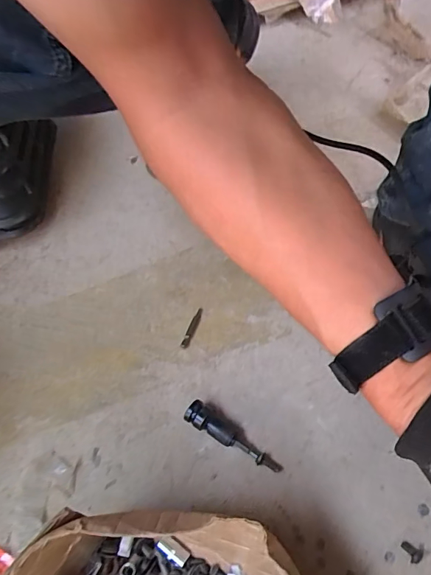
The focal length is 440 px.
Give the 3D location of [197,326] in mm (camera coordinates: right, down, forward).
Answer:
(-19, 42, 461)

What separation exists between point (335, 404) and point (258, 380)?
0.076 meters

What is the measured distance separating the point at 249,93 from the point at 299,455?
0.930 feet

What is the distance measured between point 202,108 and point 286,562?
0.886 feet

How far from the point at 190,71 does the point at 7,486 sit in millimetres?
359

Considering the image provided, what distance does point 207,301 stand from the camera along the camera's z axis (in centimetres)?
47.9

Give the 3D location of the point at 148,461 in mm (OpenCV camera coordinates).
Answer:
(-59, 154, 381)

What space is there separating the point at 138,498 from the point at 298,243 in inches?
10.22

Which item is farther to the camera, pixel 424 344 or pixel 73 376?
pixel 73 376

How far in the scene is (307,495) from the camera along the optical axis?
1.148ft

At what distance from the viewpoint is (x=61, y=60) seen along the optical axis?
0.288 m

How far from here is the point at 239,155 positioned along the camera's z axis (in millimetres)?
254

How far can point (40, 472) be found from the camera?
14.99 inches

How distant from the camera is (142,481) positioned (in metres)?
0.370

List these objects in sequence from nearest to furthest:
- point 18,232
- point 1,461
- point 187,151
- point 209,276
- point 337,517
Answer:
point 187,151, point 337,517, point 1,461, point 209,276, point 18,232

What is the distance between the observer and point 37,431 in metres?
0.407

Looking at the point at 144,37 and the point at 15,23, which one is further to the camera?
the point at 15,23

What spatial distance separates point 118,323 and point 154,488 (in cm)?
17.5

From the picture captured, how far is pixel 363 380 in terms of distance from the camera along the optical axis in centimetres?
22.6

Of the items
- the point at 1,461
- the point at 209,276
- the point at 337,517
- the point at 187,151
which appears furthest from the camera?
the point at 209,276

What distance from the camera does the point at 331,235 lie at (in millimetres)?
242

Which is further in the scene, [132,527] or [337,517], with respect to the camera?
[337,517]

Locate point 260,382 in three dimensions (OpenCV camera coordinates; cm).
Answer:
(4.4, 9.2, 41.4)
